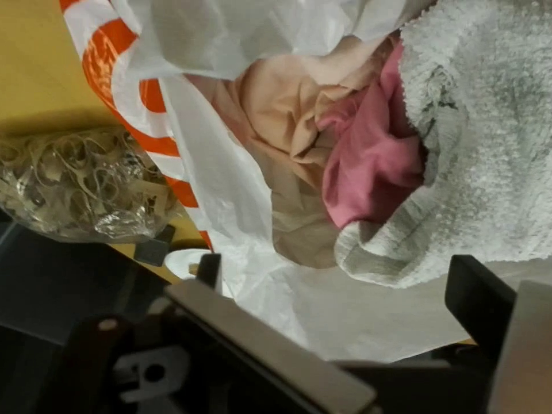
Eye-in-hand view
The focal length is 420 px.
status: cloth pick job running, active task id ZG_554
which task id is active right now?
The active task id is ZG_554.

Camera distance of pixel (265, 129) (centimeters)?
about 31.8 centimeters

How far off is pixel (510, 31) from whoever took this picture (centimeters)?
about 17.1 centimeters

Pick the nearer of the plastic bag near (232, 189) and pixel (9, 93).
the plastic bag near (232, 189)

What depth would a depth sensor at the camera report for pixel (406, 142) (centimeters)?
about 23.5 centimeters

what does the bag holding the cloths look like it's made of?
thin plastic

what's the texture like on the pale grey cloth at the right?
It has a fluffy, looped texture like terry towelling.

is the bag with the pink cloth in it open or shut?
open

